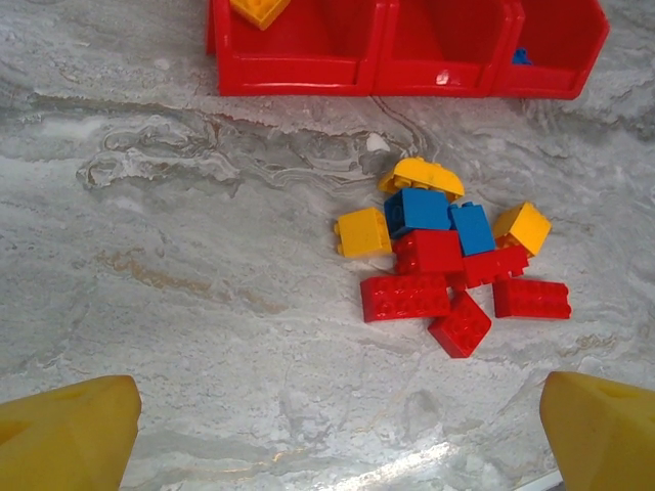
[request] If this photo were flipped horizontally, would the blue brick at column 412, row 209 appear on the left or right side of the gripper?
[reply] Left
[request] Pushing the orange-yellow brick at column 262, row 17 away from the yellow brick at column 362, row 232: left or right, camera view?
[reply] Left
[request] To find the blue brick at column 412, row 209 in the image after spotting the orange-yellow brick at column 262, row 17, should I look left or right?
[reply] Right
